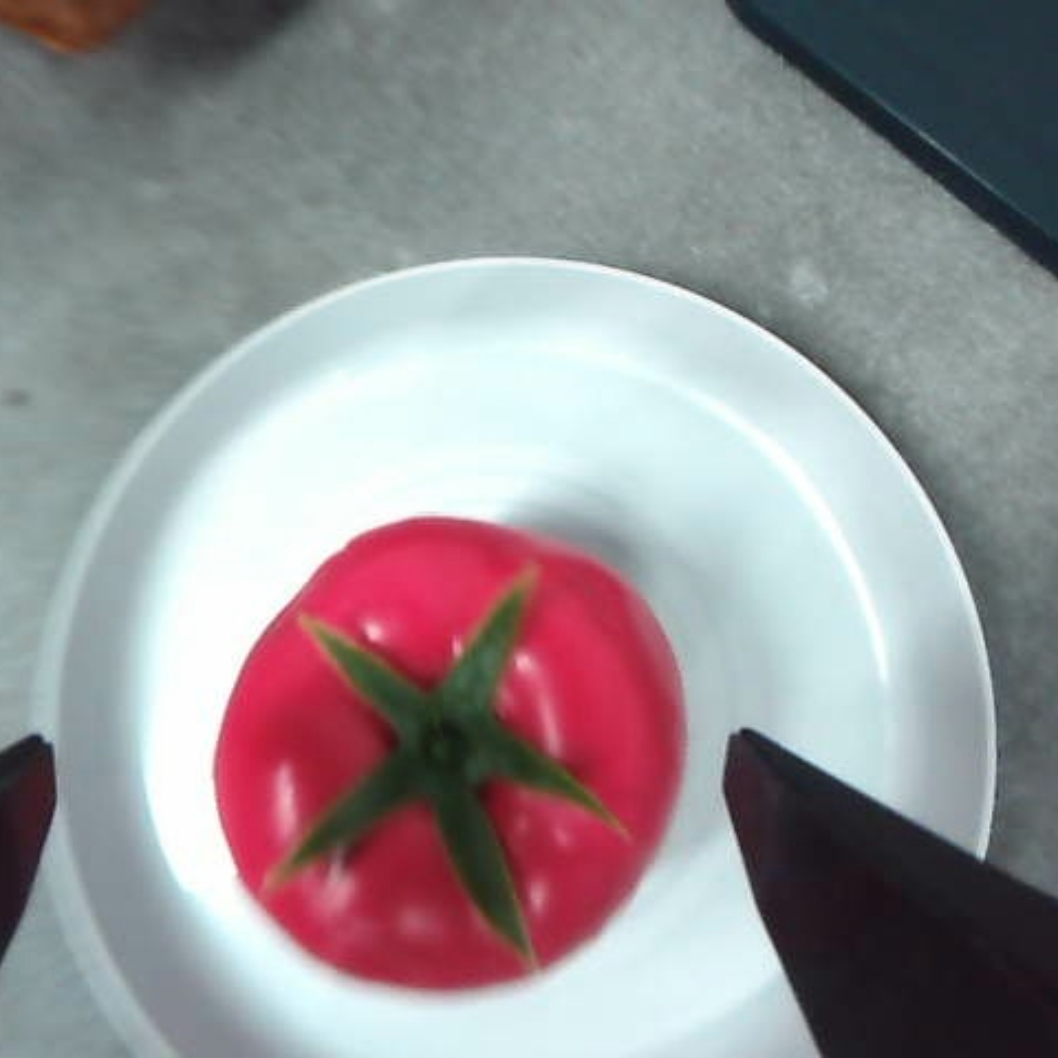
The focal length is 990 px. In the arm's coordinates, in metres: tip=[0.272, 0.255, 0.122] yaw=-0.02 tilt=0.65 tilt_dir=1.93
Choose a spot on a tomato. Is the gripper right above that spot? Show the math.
Tomato: pixel (455, 750)
Where the gripper would land: (439, 763)
Gap right in the picture ≈ 0.002 m
Gap up in the picture ≈ 0.002 m
Picture right, in the arm's axes = (cos(yaw), sin(yaw)) = (cos(-0.02), sin(-0.02)) = (1.000, -0.020)
Picture up, in the arm's axes = (-sin(yaw), cos(yaw)) = (0.020, 1.000)
Move = gap right × picture right + gap up × picture up = 0.002 × (1.000, -0.020) + 0.002 × (0.020, 1.000) = (0.002, 0.002) m
Goal = tip + move = (0.272, 0.255) + (0.002, 0.002) = (0.274, 0.257) m
Distance to move = √(0.002² + 0.002²) = 0.003 m
Lined up (within 0.02 m)? 0.003 < 0.02, so yes
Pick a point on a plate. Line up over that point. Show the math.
Plate: pixel (195, 574)
Where the gripper would land: (439, 763)
Gap right in the picture ≈ -0.071 m
Gap up in the picture ≈ 0.041 m
Picture right, in the arm's axes = (cos(yaw), sin(yaw)) = (cos(-0.02), sin(-0.02)) = (1.000, -0.020)
Picture up, in the arm's axes = (-sin(yaw), cos(yaw)) = (0.020, 1.000)
Move = gap right × picture right + gap up × picture up = -0.071 × (1.000, -0.020) + 0.041 × (0.020, 1.000) = (-0.070, 0.042) m
Goal = tip + move = (0.272, 0.255) + (-0.070, 0.042) = (0.202, 0.297) m
Distance to move = √((-0.070)² + 0.042²) = 0.082 m
Already lined up (within 0.02 m)? 0.082 ≥ 0.02, so no
